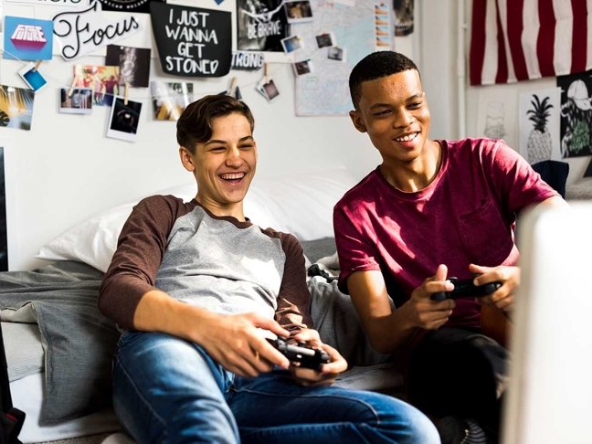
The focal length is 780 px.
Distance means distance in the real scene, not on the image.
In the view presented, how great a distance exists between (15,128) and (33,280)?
0.64m

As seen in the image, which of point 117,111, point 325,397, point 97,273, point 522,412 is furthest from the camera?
point 117,111

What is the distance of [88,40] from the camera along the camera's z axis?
8.31 feet

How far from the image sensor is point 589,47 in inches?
97.9

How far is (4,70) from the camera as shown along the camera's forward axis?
2.42 m

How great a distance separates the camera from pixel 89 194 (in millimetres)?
2598

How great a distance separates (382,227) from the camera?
5.19 feet

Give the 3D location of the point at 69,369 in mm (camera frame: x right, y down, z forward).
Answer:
(-459, 299, 1589)

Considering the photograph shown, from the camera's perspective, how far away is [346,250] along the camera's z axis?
1.57 metres

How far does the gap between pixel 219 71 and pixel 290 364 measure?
5.49 feet

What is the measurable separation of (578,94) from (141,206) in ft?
5.42

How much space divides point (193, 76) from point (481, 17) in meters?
1.12

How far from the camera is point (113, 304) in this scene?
134 centimetres

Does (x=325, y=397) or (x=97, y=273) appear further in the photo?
(x=97, y=273)

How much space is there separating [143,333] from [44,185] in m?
1.38

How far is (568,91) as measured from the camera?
103 inches

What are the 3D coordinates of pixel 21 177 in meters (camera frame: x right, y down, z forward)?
(-0.87, -0.14, 2.49)

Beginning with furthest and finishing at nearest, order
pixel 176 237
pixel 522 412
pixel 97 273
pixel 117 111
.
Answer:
pixel 117 111 → pixel 97 273 → pixel 176 237 → pixel 522 412

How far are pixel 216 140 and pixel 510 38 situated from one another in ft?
5.19

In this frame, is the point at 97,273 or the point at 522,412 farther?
the point at 97,273

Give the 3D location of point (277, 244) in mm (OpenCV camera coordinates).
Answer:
(-39, 46, 1619)

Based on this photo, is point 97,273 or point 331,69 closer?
point 97,273

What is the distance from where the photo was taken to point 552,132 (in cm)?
269
